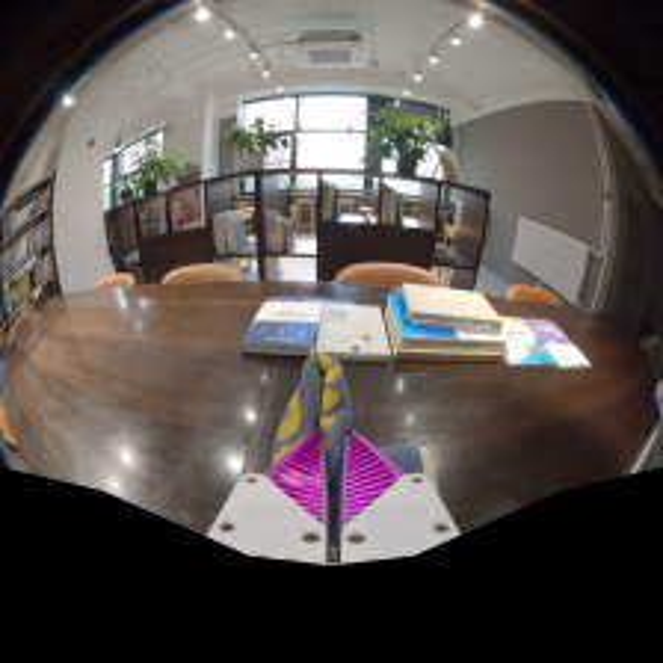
depth reading for point column 430, row 424 - 37.0 centimetres
d(point column 430, row 424, point column 214, row 398) - 36.3 centimetres
point column 294, row 187 depth value - 453.1 centimetres
camera range to point column 250, row 241 - 185.2 centimetres
point column 489, row 253 distance to camera - 374.1 centimetres
